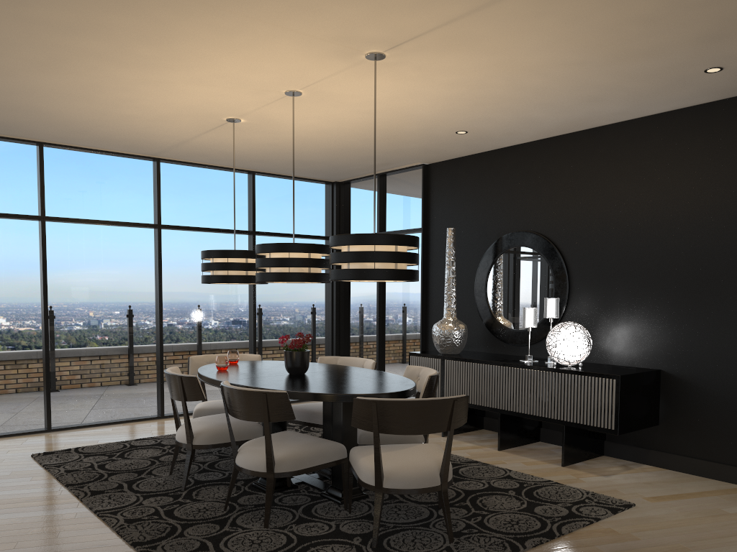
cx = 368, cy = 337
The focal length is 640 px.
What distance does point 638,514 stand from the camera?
12.8 feet

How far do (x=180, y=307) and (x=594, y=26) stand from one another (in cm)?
497

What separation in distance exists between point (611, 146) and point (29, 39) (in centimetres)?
420

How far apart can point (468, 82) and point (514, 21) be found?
94cm

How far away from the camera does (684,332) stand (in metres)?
4.78

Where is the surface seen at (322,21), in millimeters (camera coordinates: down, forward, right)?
(-1621, 3266, -239)

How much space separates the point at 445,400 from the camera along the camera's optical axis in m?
3.29

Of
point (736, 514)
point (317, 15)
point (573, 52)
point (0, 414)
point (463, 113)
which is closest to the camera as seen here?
point (317, 15)

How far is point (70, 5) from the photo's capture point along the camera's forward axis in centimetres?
309

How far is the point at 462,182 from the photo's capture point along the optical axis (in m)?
6.44

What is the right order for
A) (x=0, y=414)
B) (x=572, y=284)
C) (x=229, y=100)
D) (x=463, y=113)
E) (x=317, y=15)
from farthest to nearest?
(x=0, y=414) > (x=572, y=284) > (x=463, y=113) > (x=229, y=100) > (x=317, y=15)

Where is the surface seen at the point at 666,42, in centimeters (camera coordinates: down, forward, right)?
(-163, 351, 165)

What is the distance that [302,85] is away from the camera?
14.0ft

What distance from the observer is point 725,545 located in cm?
342

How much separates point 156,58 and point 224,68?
0.40 meters

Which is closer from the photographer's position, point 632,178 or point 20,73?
point 20,73

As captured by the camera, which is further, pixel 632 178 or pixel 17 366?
pixel 17 366

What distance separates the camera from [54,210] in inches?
238

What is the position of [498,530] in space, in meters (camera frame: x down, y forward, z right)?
(1.09, 3.57, 0.73)

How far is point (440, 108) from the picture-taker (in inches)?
188

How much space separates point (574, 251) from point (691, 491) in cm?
216

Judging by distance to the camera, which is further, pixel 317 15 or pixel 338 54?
pixel 338 54

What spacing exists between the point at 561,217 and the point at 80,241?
179 inches
